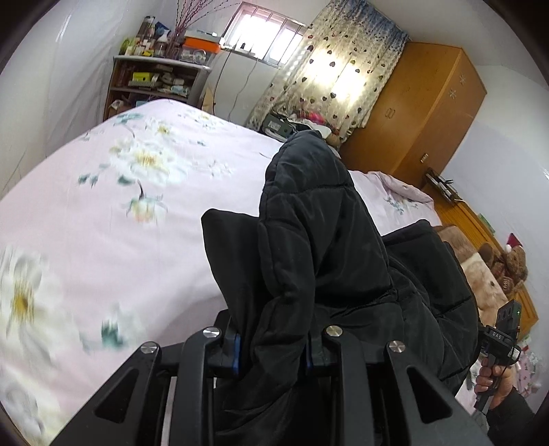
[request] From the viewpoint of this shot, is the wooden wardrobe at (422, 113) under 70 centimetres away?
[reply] no
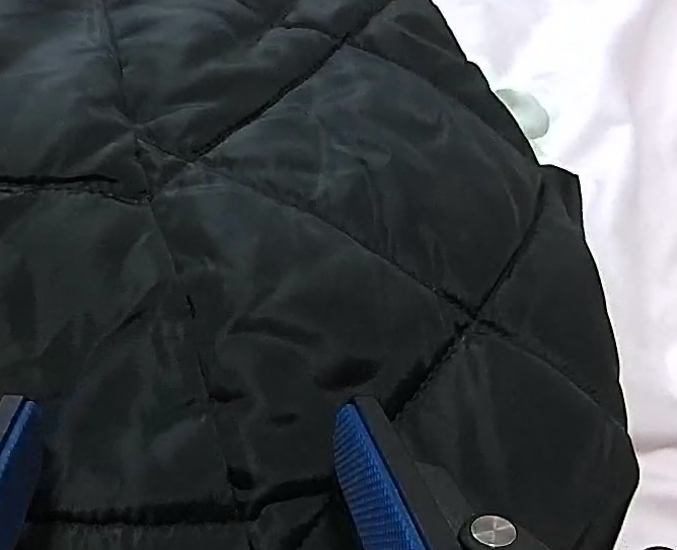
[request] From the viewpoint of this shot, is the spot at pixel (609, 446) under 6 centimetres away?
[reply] no
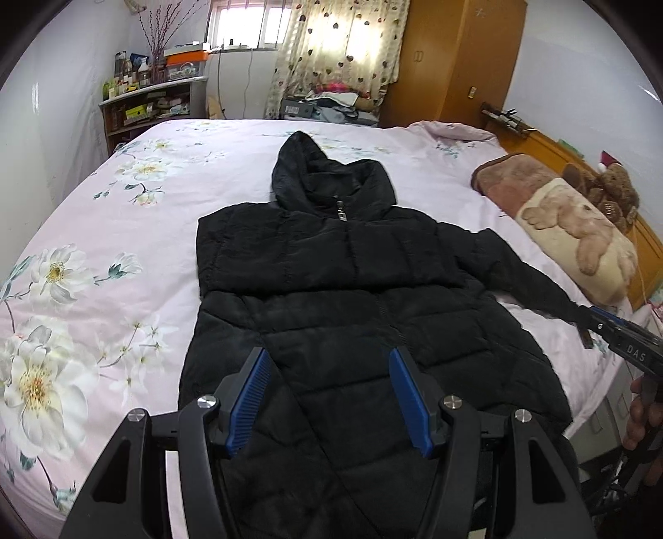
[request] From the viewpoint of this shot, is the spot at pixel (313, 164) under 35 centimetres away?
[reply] no
